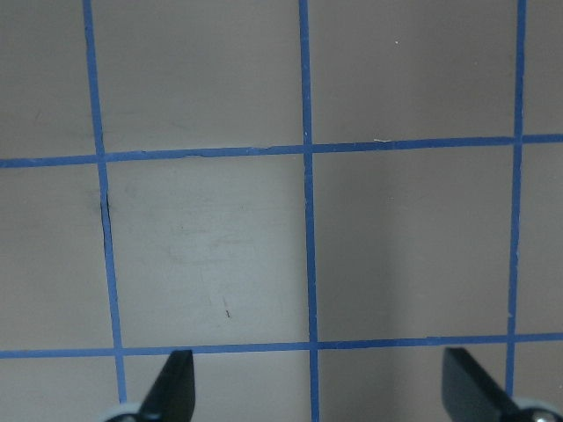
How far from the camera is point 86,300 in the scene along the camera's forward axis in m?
0.495

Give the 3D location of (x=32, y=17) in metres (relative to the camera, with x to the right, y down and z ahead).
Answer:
(-0.285, -0.218, 0.455)

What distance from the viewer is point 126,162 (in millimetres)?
474

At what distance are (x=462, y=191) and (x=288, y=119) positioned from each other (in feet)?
0.718

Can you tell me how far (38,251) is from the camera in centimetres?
48.8

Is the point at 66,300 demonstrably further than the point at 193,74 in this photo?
Yes

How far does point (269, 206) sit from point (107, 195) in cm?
19.1

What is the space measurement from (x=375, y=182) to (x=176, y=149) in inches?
9.21

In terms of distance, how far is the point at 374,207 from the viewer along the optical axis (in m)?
0.477

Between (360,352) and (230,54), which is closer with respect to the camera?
(230,54)

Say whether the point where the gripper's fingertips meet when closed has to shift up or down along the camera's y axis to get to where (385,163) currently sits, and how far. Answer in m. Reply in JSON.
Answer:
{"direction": "up", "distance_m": 0.112}

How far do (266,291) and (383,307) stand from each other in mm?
144

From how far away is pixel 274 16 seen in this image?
1.483ft

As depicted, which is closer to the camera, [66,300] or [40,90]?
[40,90]

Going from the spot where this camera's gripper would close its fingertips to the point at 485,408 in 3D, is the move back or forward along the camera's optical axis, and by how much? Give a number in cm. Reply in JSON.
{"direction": "back", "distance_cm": 4.7}

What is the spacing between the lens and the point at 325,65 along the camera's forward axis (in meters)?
0.458

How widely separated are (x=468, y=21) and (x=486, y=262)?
276 millimetres

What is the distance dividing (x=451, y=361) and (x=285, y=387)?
40.9 centimetres

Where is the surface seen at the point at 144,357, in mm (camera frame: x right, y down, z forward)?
(-174, 182, 504)

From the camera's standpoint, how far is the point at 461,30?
45.1 centimetres

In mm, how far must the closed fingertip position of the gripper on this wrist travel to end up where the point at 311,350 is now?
358

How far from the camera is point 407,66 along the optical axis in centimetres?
45.7

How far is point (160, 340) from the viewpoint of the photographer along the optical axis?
1.642 ft

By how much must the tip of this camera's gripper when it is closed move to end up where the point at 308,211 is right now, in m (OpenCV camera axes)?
(0.015, -0.057, 0.318)

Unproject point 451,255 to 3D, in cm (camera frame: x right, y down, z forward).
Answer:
(19.7, 5.4, 48.3)
